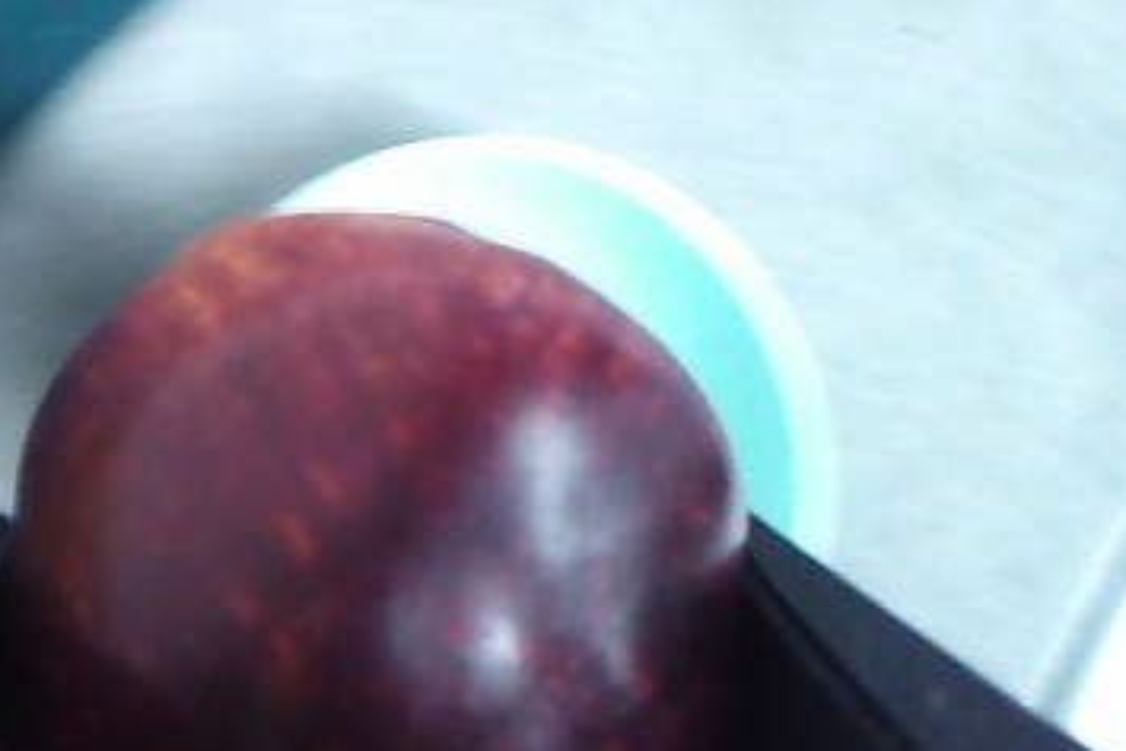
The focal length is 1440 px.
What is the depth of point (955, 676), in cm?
9.1
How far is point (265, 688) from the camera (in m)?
0.090
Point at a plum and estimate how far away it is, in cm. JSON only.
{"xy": [380, 599], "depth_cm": 9.0}
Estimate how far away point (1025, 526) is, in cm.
33.4
